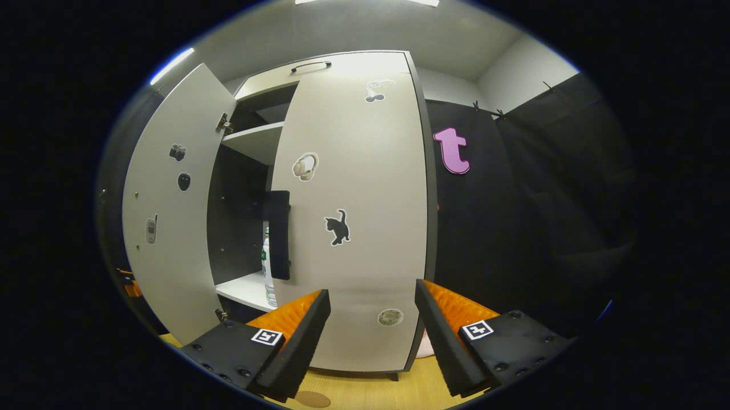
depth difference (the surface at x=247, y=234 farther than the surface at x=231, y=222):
2.6 in.
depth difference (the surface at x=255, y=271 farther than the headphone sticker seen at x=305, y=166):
8.2 in.
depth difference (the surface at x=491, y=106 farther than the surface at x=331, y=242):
34.2 in.
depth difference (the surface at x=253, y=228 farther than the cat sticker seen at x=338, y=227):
9.6 in.
